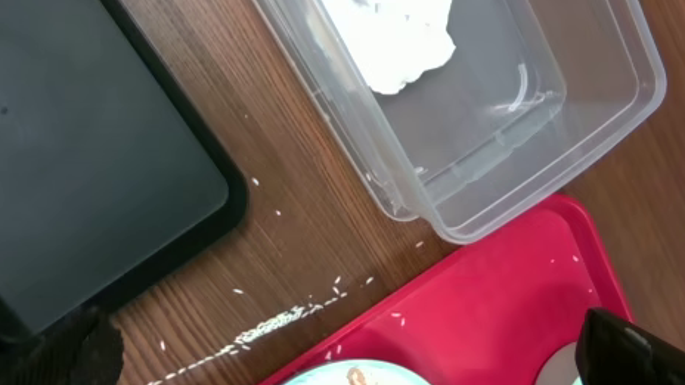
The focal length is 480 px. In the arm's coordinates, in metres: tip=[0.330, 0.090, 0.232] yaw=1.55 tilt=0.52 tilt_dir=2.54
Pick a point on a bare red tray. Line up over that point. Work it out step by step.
Bare red tray: at (474, 325)
Spot straight below the gripper: (238, 202)
Error right in the image ≈ 0.189 m
Error up in the image ≈ -0.105 m
Image right, in the arm's axes = (cos(yaw), sin(yaw)) = (cos(1.55), sin(1.55)) = (0.021, 1.000)
Image up, in the arm's axes = (-sin(yaw), cos(yaw)) = (-1.000, 0.021)
Move = error right × image right + error up × image up = 0.189 × (0.021, 1.000) + (-0.105) × (-1.000, 0.021) = (0.109, 0.187) m
New position = tip + move = (0.330, 0.090) + (0.109, 0.187) = (0.439, 0.277) m
Distance to move = √(0.109² + 0.187²) = 0.216 m
Lined up already (within 0.02 m)? 0.216 ≥ 0.02, so no
